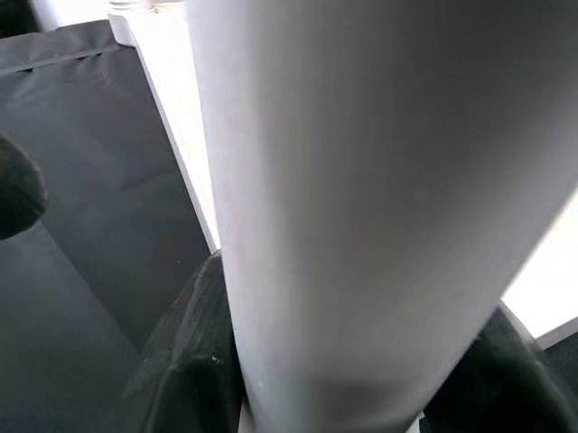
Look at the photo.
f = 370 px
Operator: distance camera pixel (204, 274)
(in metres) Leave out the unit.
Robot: 0.072
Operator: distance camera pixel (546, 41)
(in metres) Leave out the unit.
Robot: 0.042
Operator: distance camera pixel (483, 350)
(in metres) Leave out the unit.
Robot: 0.063
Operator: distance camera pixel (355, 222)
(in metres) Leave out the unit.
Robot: 0.053
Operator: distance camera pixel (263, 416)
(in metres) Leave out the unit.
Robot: 0.064
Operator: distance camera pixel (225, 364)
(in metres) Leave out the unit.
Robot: 0.059
